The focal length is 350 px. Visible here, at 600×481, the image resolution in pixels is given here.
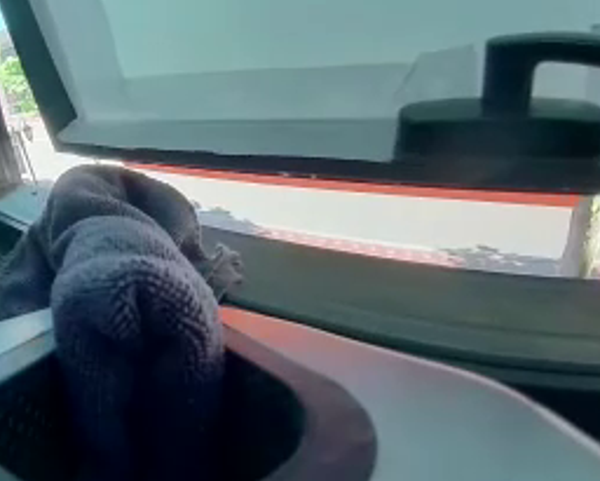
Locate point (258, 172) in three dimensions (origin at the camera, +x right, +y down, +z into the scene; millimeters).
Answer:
(-27, -47, 249)

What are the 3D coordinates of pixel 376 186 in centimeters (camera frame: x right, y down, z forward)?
(4.8, -3.2, 23.4)

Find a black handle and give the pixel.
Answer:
[509, 90]

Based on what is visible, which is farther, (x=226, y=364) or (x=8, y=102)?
(x=8, y=102)

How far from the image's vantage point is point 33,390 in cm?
6.5

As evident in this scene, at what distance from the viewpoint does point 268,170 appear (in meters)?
0.246

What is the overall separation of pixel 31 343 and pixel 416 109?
8.78 inches

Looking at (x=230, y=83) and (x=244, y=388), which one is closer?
(x=244, y=388)

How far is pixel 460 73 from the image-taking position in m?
0.215

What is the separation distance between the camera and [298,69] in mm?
239

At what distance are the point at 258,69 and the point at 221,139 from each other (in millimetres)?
61

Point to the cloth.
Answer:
[120, 310]

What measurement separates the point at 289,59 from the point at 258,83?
1.24 inches

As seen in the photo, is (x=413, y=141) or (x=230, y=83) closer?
(x=413, y=141)

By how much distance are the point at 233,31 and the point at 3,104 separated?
0.273 meters

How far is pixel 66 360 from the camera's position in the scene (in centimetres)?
7.2

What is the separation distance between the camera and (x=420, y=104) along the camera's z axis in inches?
8.62

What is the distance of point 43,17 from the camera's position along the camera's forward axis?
0.243 m

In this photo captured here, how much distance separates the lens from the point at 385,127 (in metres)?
0.236
